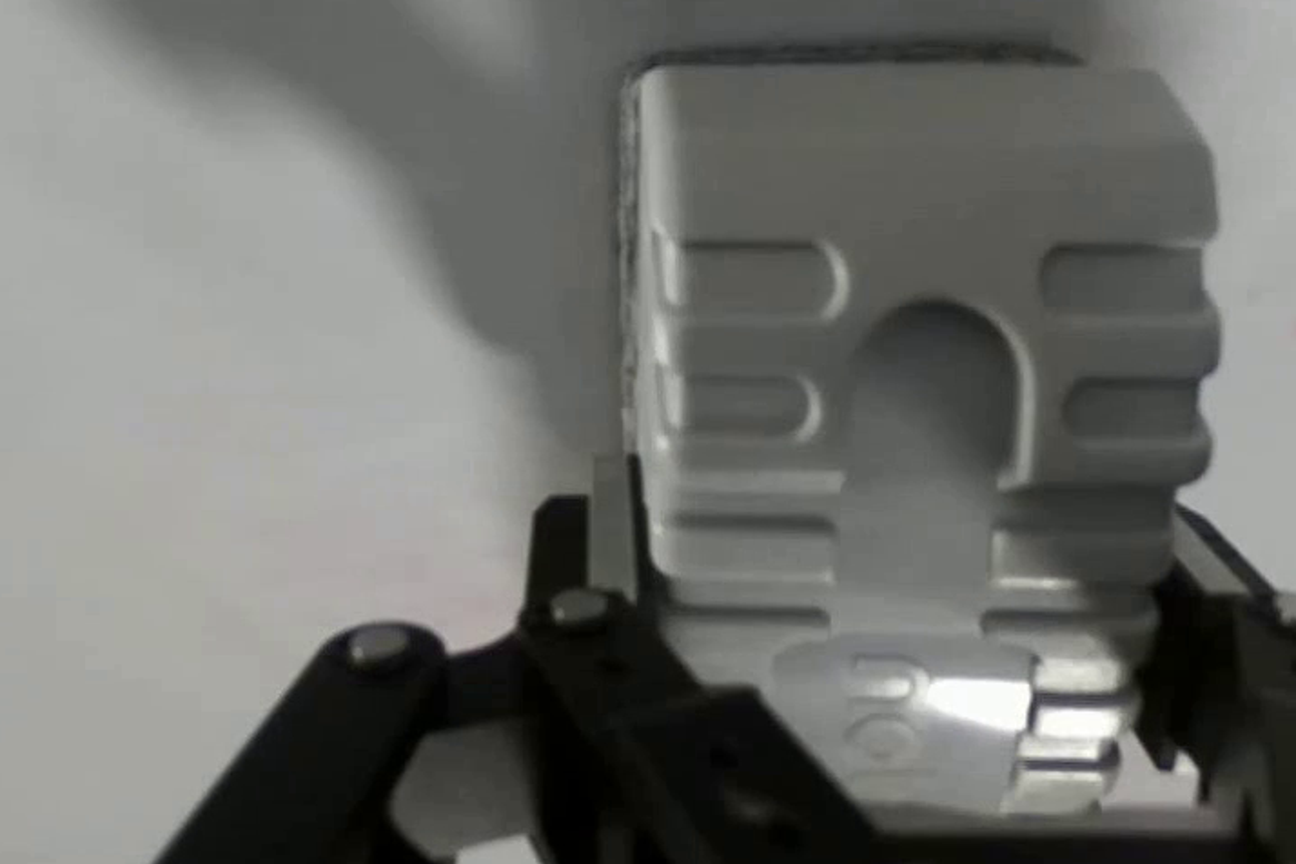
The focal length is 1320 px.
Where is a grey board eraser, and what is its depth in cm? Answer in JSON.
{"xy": [922, 222], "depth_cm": 13.0}
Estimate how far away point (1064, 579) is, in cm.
14.0
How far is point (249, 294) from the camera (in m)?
0.18
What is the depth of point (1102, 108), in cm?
13.5
